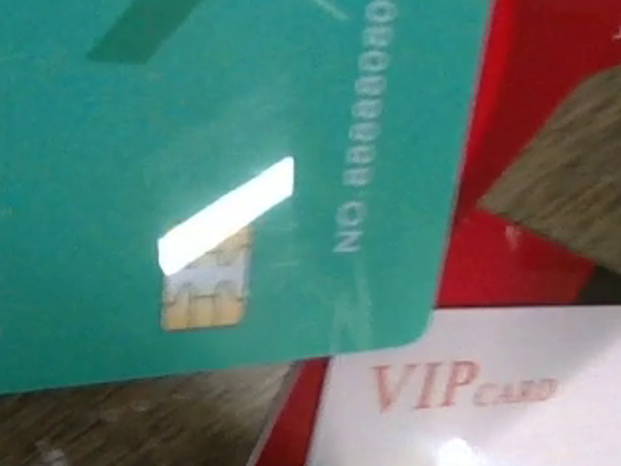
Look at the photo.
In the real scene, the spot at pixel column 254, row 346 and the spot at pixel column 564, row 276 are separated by 4 centimetres, point to point.
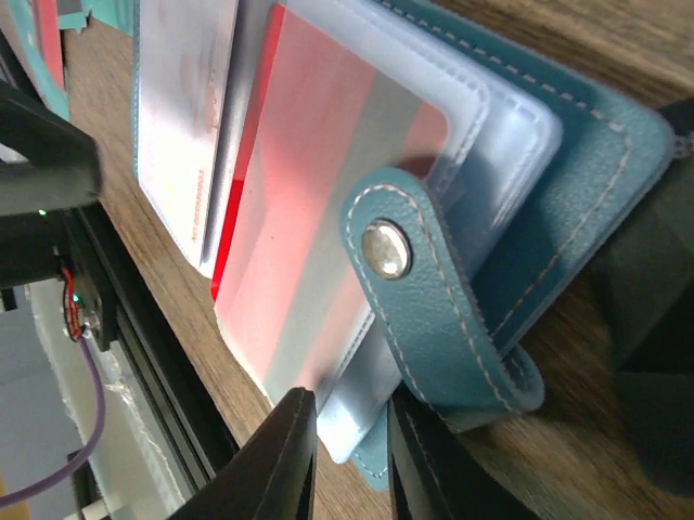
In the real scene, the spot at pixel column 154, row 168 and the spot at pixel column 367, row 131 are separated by 10 centimetres, point to point.
